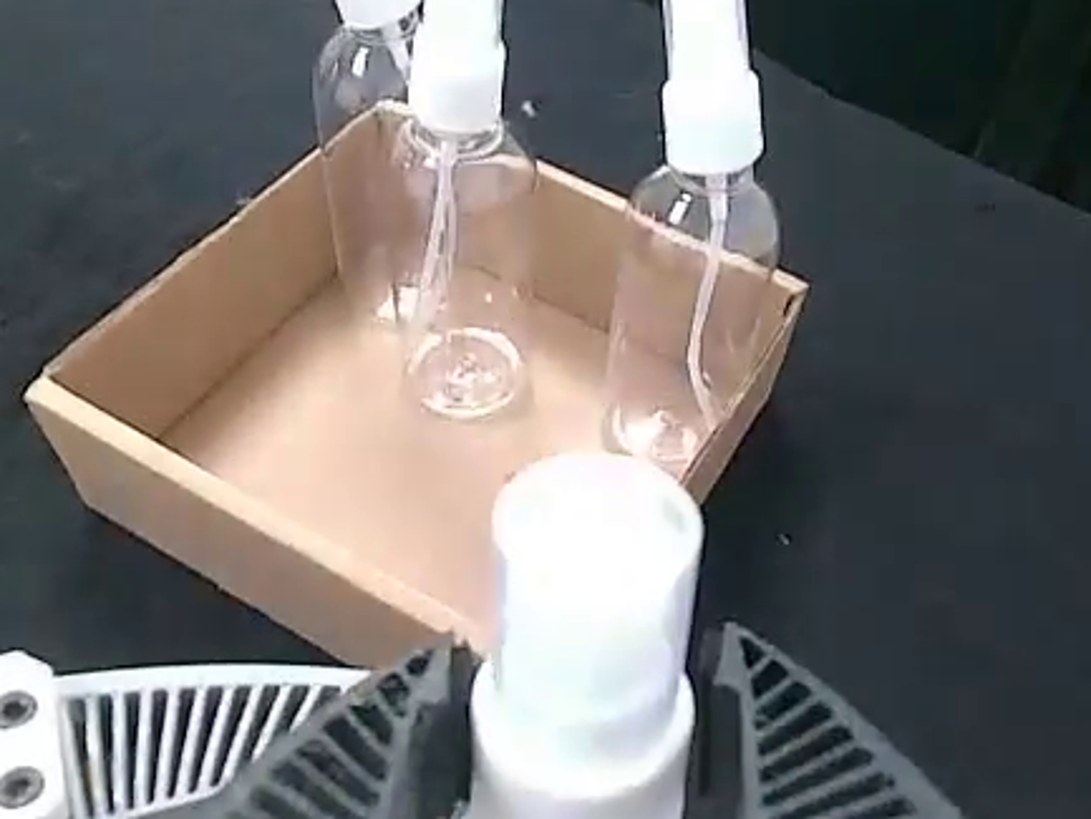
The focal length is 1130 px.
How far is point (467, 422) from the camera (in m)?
0.340
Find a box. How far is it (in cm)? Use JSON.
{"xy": [230, 419], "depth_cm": 33.4}
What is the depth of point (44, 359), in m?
0.342
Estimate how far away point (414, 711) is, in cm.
11.2
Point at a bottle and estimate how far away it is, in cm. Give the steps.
Position in the image: (689, 326)
Endpoints: (629, 207), (776, 226)
Apparent size = √((776 − 629)² + (226 − 207)²) = 148 px
Physical size ≈ 3.6 cm
Depth = focal length × physical size ÷ apparent size = 1130 × 3.6 ÷ 148 = 27.5 cm
